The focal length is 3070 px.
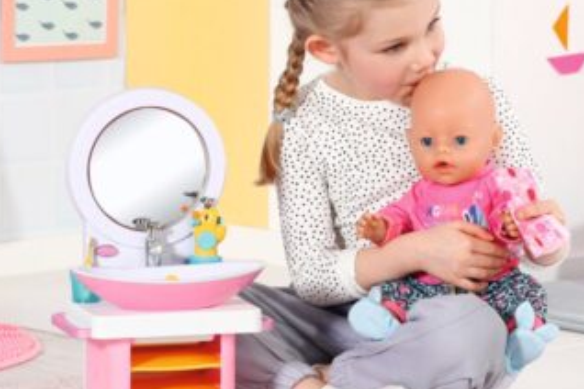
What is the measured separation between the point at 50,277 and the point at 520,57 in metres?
0.99

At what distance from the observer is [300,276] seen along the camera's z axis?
3.82 metres

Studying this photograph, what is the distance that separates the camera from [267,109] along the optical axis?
5.97 m

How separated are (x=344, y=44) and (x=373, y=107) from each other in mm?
127

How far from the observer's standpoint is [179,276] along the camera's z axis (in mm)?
3580

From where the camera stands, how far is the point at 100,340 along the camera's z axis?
11.6 ft

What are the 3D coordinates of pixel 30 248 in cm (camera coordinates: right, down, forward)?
(-49, 10, 578)

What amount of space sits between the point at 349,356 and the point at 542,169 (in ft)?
5.95

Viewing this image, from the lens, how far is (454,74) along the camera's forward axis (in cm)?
365

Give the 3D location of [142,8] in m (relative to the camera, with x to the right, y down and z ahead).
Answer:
(-0.29, -0.37, 6.03)

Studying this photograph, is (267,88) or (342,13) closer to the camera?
(342,13)

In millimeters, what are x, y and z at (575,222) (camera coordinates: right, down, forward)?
(519, 52, 5594)

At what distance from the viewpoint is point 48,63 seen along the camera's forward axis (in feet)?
19.1

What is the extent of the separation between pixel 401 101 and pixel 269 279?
6.10 ft

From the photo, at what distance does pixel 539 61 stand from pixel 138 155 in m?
1.51

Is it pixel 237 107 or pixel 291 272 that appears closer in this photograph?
pixel 291 272

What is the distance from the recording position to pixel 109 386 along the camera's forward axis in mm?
3534

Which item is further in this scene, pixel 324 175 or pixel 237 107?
pixel 237 107

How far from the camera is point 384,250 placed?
12.0 feet

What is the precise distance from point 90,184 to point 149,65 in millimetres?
2084

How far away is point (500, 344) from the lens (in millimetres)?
3591
